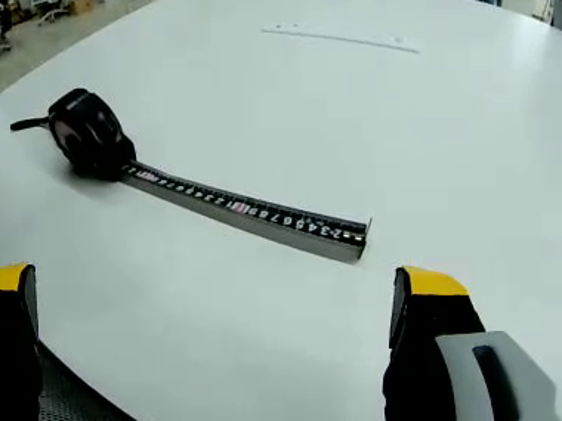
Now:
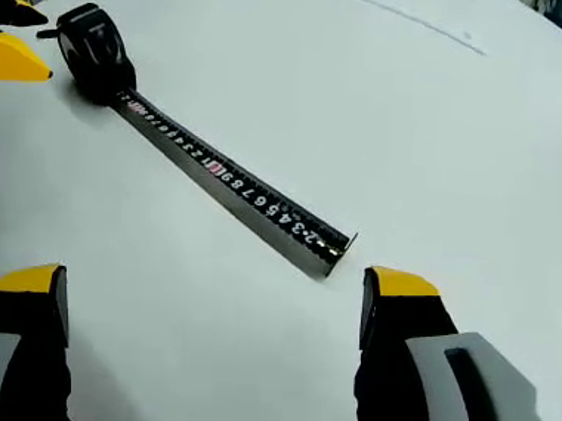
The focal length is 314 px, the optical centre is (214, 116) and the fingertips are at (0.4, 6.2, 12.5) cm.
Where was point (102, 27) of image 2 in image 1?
[100, 109]
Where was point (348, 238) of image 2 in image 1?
[365, 224]
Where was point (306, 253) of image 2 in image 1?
[338, 246]
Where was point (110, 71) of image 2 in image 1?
[111, 149]
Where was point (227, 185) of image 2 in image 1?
[255, 217]
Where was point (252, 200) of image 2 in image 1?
[281, 222]
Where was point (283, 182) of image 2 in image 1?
[296, 202]
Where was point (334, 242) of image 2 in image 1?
[356, 230]
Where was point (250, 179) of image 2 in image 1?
[272, 207]
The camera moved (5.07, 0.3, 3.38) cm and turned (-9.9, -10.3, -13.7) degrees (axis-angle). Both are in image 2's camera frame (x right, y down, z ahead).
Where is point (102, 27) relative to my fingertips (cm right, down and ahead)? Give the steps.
In image 1: (100, 109)
Lens distortion: small
Corrected for the turn = (100, 109) rotated by (9.9, 10.3, 13.7) degrees = (169, 36)
Shift in x = 169 − 102 = 67 px
Pixels from centre = 169 − 214 = -45 px
Depth = (focal length × move right − pixels from centre × move ahead) ÷ shift = (314 × 5.07 − (-45) × 3.38) ÷ 67 = (1591.98 − (-152.1)) ÷ 67 = 1744.08 ÷ 67 = 26.0 cm
Right of the camera ≈ -10.0 cm
Down from the camera ≈ -8.0 cm
From the fingertips = (right, down, depth) − fingertips = (-10.0, -8.0, 26.0) − (0.4, 6.2, 12.5) = (-10.4, -14.2, 13.5) cm
Between the fingers? no
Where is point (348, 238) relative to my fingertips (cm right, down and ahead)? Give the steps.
In image 1: (365, 224)
Lens distortion: too large to triangulate
Depth ≈ 16.0 cm
Right of the camera ≈ 7.7 cm
Down from the camera ≈ 7.1 cm
From the fingertips = (right, down, depth) − fingertips = (7.7, 7.1, 16.0) − (0.4, 6.2, 12.5) = (7.3, 0.9, 3.5) cm
Between the fingers? no
